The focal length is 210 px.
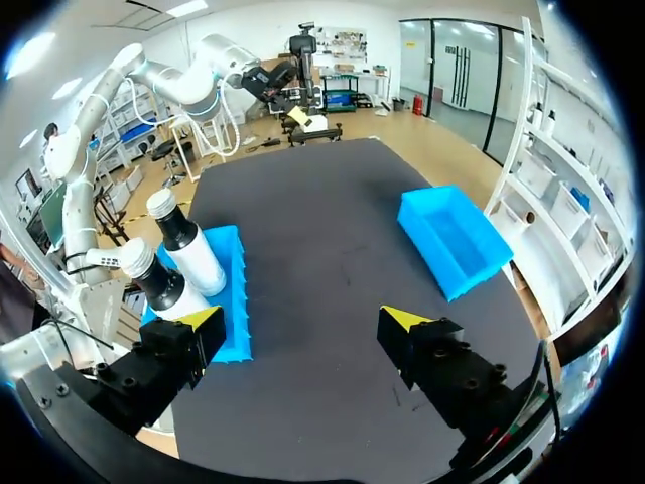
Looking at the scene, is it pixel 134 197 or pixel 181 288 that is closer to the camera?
pixel 181 288

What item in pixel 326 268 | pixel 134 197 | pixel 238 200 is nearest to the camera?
pixel 326 268

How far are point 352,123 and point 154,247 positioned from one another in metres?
3.153

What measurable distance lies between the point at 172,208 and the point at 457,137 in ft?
13.305

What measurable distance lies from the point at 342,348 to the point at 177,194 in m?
2.358

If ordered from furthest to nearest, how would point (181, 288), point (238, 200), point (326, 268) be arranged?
point (238, 200), point (326, 268), point (181, 288)

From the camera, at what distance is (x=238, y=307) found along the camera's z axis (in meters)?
0.278

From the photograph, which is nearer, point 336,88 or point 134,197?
point 134,197

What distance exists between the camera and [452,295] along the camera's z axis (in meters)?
0.298

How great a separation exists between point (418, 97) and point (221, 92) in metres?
4.678

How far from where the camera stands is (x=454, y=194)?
0.419 metres

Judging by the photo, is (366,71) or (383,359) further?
(366,71)

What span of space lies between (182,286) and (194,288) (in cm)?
3.1

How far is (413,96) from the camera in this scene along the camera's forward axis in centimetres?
365.4

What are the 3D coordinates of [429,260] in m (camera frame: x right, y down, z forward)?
(0.224, 0.046, 0.357)

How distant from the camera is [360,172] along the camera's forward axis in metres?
0.590

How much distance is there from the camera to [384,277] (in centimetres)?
35.7

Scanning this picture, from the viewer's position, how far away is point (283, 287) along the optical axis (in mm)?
358

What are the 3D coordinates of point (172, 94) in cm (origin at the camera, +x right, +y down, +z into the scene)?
(-38.7, -39.8, 40.2)

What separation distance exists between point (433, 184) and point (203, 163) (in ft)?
8.919

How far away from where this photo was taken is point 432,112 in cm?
344.2

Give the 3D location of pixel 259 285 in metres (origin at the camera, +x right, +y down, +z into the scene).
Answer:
(-0.091, 0.088, 0.363)

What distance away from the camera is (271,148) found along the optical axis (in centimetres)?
253.7
